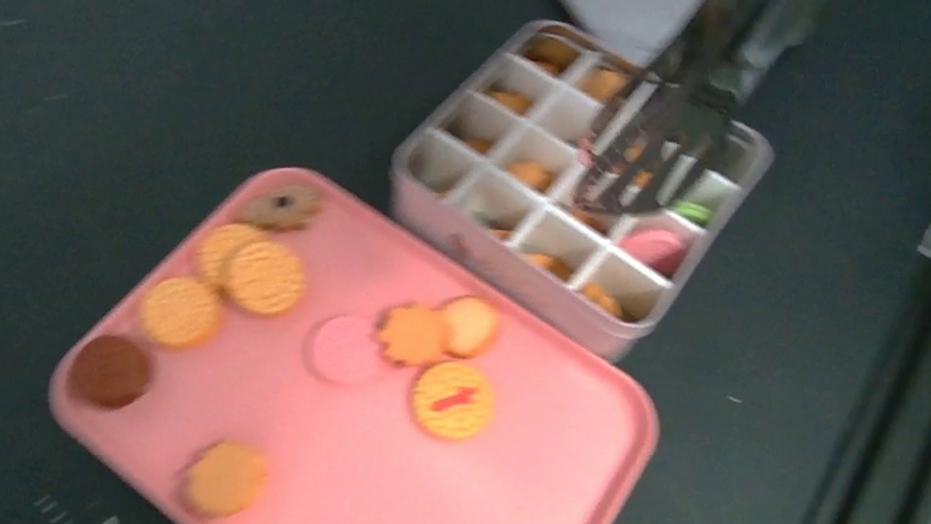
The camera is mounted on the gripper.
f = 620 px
To get the compartmented box at <488, 170> to the position of the pink cookie at <342, 350>, move it in camera terms 9 cm to the left, 11 cm down and 1 cm back.
Vertical direction in the photo, the orange cookie at <449, 393> to the compartmented box at <488, 170>: up.
